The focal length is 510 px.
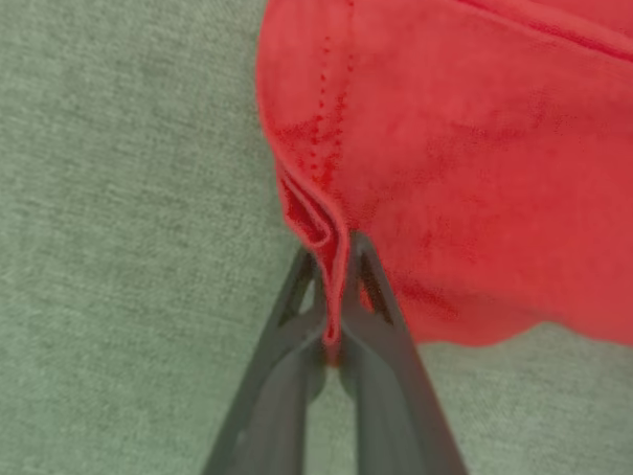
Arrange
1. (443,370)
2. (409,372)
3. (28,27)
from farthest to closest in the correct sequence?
(443,370) → (28,27) → (409,372)

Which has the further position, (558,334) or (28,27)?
(558,334)

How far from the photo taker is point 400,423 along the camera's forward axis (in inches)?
2.62

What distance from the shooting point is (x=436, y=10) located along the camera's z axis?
0.103 meters

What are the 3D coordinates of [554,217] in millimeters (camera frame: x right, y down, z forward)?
(53, -5, 113)

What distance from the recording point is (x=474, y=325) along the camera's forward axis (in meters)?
0.115

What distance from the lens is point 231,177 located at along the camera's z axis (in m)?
0.104

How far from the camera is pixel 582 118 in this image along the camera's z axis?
0.109m

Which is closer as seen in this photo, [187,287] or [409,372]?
[409,372]

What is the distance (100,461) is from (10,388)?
0.083 ft

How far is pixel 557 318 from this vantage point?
11.7 centimetres

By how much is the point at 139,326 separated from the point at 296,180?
45 millimetres

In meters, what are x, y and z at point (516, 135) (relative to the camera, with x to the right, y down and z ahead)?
(0.043, -0.022, 0.108)

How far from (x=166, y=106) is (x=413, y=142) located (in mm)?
51

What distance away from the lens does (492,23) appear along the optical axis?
10.5 cm

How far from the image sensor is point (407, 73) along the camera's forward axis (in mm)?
104

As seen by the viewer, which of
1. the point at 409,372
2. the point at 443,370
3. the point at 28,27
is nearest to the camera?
the point at 409,372

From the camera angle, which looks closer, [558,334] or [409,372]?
[409,372]

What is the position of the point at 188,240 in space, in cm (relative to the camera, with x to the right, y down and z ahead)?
(-2.6, 0.1, 10.4)

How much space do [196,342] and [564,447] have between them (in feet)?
0.310

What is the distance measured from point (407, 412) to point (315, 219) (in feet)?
0.138

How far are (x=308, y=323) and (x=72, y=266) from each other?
0.052 m

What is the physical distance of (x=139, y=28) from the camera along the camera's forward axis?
0.100m
